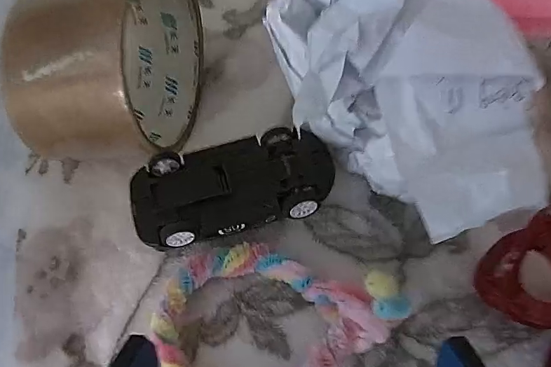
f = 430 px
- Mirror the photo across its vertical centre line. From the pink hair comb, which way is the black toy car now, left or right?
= right
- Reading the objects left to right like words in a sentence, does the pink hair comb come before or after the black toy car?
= after
